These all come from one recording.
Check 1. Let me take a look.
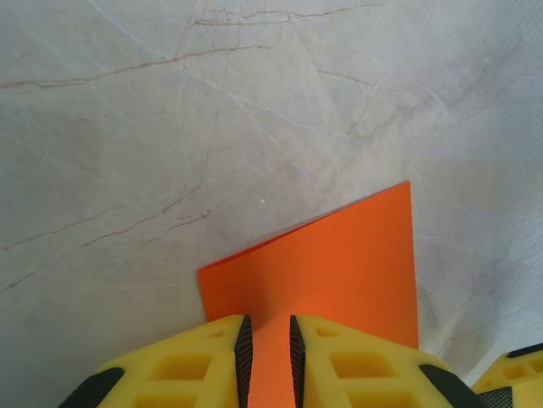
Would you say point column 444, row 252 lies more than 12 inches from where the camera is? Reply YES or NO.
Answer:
NO
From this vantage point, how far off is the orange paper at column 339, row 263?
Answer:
Around 4.5 inches
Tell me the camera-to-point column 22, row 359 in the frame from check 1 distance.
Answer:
Around 2.5 inches
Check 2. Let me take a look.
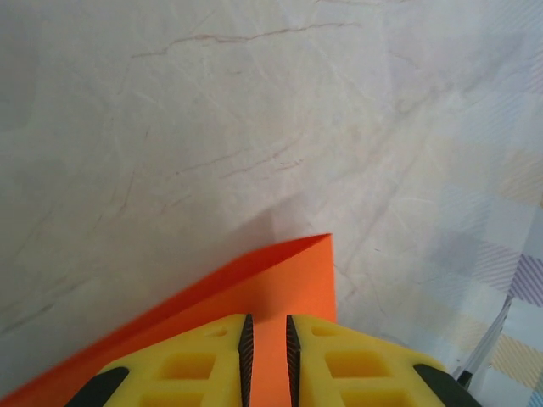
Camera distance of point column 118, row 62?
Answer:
Around 2.4 inches
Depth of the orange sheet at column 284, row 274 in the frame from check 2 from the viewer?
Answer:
Around 3.7 inches
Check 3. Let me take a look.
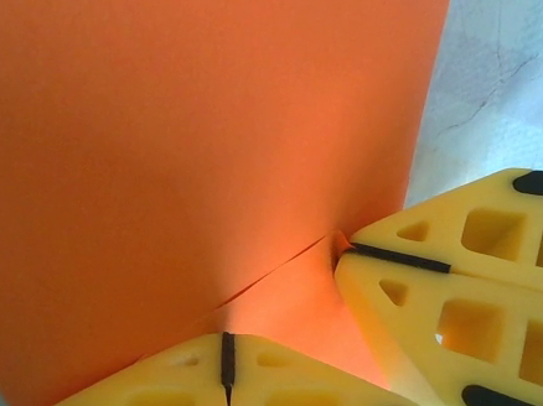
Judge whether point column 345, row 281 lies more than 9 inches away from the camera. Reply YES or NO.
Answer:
NO
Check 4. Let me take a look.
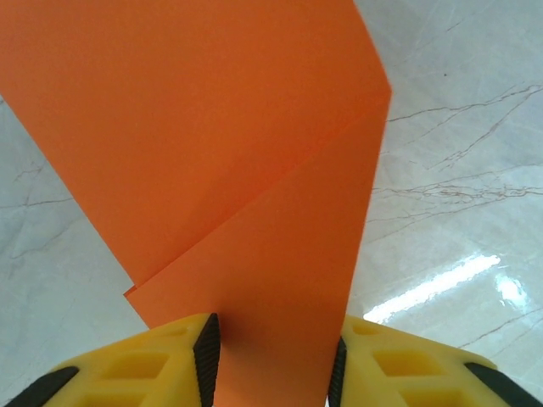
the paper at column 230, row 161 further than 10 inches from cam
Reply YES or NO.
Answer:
NO
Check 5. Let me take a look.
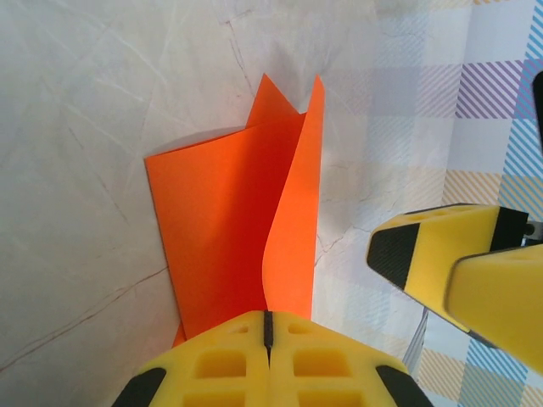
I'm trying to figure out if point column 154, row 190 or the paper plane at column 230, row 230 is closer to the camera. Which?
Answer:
Point column 154, row 190
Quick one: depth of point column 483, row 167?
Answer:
Around 22.1 inches
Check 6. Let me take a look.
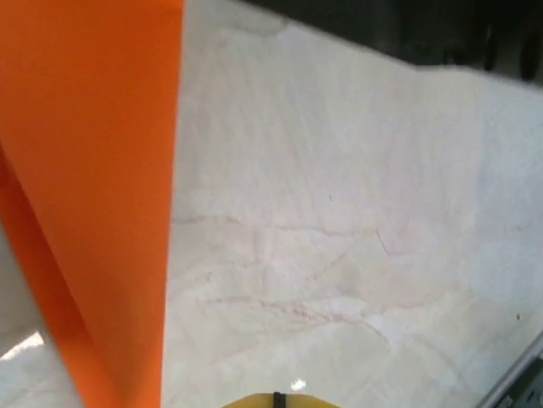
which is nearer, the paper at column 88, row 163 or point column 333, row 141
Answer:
The paper at column 88, row 163
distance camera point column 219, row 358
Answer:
Around 5.6 inches
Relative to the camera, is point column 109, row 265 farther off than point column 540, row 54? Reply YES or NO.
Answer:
YES
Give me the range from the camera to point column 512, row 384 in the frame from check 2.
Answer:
Around 25.5 inches
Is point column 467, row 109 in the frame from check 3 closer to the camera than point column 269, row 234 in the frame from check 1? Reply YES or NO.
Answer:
NO
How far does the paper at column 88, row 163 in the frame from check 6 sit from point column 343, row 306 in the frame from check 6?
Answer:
Around 4.5 inches
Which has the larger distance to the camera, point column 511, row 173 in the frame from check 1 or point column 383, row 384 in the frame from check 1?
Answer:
Point column 511, row 173 in the frame from check 1
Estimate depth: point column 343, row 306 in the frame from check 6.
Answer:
Around 7.3 inches
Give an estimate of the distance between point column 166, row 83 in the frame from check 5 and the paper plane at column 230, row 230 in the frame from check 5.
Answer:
Around 1.8 inches
